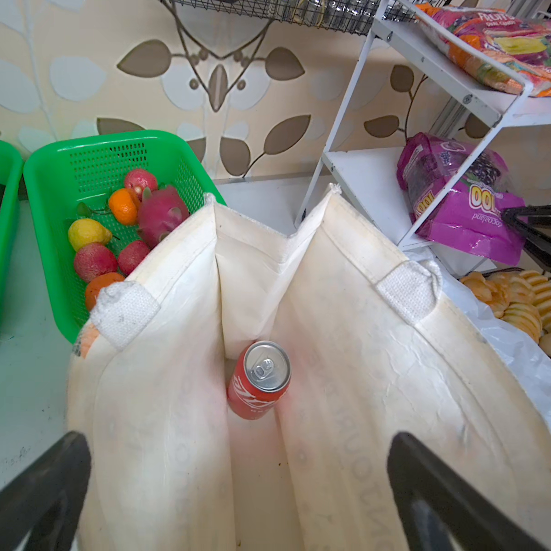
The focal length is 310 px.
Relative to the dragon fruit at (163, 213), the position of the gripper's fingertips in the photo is lower.
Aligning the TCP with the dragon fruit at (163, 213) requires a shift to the left.
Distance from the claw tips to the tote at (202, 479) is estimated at 26.2 cm.
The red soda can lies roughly 24.2 cm from the fingertips.
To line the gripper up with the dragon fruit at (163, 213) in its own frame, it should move 11.2 cm left and 4.3 cm down.
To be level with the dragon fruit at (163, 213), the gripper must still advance 39.8 cm.
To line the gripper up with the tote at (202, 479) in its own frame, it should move 3.6 cm left and 22.4 cm down.
